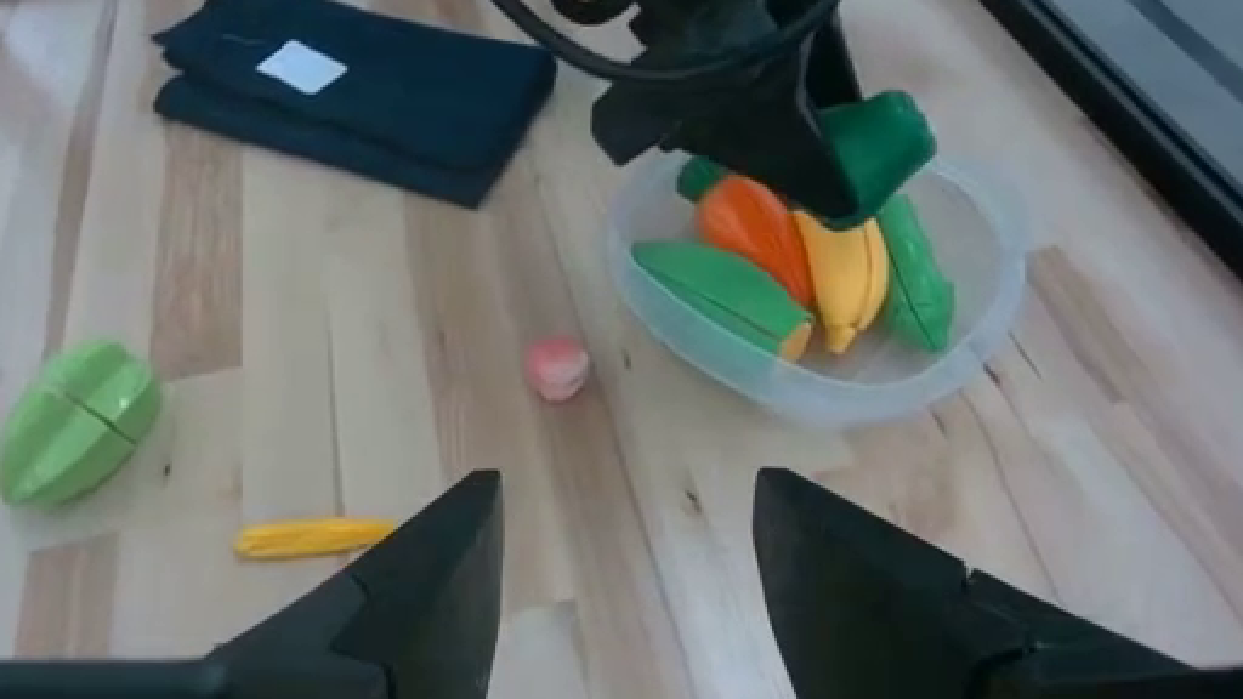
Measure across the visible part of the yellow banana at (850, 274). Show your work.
Real size ~ 3.3 cm
Edge pixels: (814, 283), (888, 266)
Apparent size = sqrt((888 - 814)**2 + (283 - 266)**2) = 76 px
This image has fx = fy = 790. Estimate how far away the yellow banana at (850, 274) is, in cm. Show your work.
Depth = focal length * real size / apparent size = 790 * 3.3 / 76 = 34.3 cm
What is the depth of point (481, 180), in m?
0.441
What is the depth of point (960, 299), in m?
0.359
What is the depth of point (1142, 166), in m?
0.434
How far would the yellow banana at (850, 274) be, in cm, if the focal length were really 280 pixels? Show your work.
Depth = focal length * real size / apparent size = 280 * 3.3 / 76 = 12.2 cm
